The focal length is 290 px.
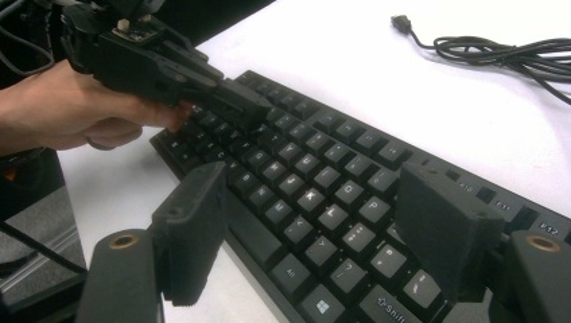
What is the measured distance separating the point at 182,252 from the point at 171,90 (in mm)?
145

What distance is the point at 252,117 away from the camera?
222mm

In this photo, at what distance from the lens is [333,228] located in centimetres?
16.3

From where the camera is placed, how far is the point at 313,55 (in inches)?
13.44

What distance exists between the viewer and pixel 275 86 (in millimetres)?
276

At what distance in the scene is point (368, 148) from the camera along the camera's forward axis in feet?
0.64

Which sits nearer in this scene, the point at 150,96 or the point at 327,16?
the point at 150,96

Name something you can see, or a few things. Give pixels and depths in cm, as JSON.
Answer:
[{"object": "keys", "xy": [323, 182], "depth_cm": 18.6}, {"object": "coil", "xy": [497, 51], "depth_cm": 24.2}]

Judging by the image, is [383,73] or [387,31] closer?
[383,73]

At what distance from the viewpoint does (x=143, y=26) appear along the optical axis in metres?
0.20

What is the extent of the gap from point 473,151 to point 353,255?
0.387 ft

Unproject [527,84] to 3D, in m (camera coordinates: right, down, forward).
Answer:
(0.190, -0.061, 0.228)

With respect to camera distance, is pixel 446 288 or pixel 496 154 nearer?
pixel 446 288

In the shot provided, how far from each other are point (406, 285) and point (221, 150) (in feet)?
0.53

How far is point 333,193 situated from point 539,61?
198 mm

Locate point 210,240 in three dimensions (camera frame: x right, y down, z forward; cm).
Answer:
(-2.1, 2.2, 8.1)

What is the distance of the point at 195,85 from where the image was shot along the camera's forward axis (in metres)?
0.20

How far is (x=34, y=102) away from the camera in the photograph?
20.8 centimetres
